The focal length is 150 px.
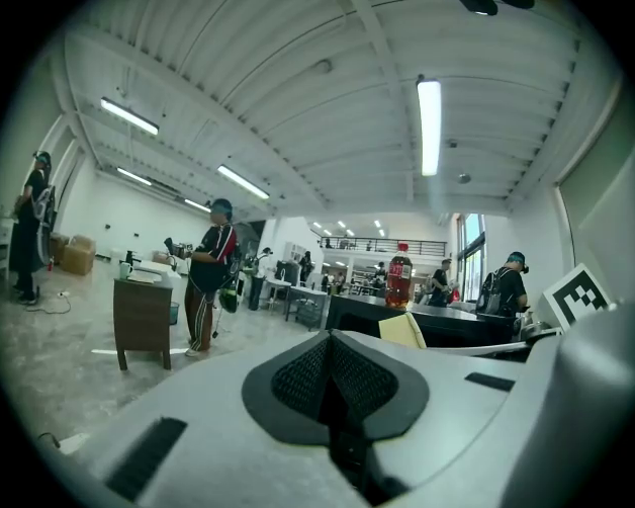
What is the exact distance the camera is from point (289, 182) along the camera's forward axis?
9.873ft

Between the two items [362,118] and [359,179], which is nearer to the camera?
[362,118]

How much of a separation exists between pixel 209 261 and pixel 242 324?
5.323 ft

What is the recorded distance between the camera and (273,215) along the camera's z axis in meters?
4.353

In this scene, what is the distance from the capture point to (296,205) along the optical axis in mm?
3978

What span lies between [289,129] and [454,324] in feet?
7.896

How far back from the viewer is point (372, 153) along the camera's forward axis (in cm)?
184.1

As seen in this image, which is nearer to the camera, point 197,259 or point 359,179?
point 197,259

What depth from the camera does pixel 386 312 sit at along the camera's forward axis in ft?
0.904

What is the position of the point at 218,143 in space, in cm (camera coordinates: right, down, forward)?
(-167.3, -185.6, 200.4)

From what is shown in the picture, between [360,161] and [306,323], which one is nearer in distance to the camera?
[360,161]

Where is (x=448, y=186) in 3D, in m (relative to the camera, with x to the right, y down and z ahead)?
(2.184, -1.143, 1.947)

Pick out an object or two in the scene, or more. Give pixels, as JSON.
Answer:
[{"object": "window", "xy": [471, 253]}]

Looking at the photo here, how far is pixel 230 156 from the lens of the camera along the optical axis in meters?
2.352

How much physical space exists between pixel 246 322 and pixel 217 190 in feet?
11.763

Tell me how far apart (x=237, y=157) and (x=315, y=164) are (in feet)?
4.832

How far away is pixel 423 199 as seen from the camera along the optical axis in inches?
95.12

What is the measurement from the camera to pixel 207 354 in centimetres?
125.8
